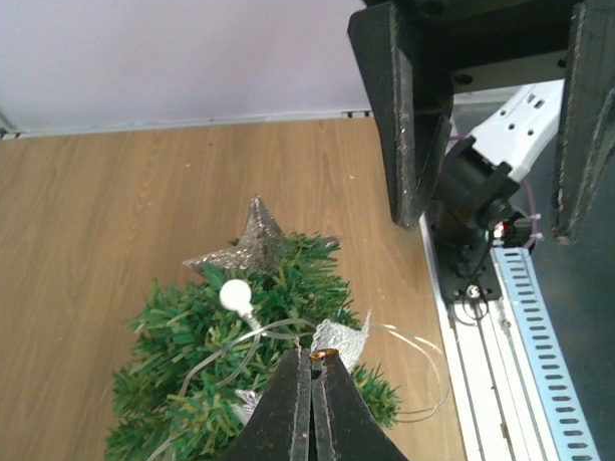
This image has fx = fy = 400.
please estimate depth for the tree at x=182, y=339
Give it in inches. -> 8.4 in
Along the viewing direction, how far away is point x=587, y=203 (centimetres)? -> 11.1 cm
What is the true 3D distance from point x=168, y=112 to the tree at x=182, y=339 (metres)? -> 0.621 m
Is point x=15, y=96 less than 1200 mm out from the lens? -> Yes
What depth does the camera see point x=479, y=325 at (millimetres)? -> 463 mm
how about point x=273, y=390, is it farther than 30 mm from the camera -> Yes
